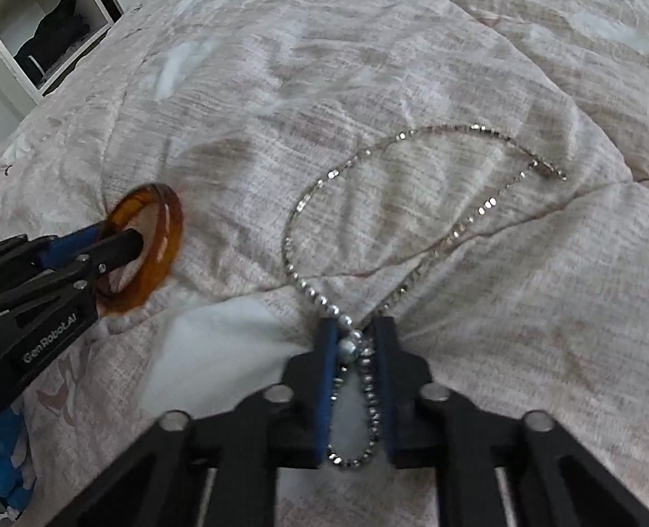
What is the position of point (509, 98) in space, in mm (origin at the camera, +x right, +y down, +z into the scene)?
(84, -75, 128)

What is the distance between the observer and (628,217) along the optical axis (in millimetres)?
88

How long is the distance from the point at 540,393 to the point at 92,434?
0.581ft

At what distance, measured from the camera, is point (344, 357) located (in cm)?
10.2

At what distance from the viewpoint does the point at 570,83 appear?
123 millimetres

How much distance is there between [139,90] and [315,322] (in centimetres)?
26.9

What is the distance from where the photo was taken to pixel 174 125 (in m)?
0.191

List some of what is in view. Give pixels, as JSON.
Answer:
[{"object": "bangle", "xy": [169, 247]}, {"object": "silver beaded necklace", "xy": [327, 179]}]

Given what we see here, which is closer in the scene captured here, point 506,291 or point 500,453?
point 500,453

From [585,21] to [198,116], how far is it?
280 mm

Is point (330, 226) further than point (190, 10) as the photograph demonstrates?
No

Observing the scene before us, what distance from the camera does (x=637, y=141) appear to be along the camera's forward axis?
0.099 metres

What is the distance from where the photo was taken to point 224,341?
0.117 m

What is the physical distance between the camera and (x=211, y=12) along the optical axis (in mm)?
282

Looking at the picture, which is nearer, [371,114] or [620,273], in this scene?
[620,273]

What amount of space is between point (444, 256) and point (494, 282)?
1.9 centimetres

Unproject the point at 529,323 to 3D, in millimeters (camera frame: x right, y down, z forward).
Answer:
(61, 19, 88)

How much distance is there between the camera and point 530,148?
114 millimetres
